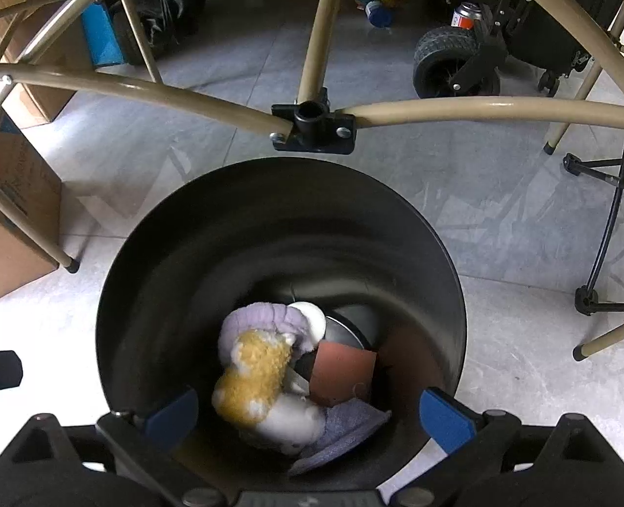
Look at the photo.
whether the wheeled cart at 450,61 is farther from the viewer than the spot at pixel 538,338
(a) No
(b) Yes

(b) Yes

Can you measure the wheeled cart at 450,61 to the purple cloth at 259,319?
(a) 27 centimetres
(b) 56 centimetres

(b) 56 centimetres

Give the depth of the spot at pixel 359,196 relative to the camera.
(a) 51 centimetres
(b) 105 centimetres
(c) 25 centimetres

(c) 25 centimetres

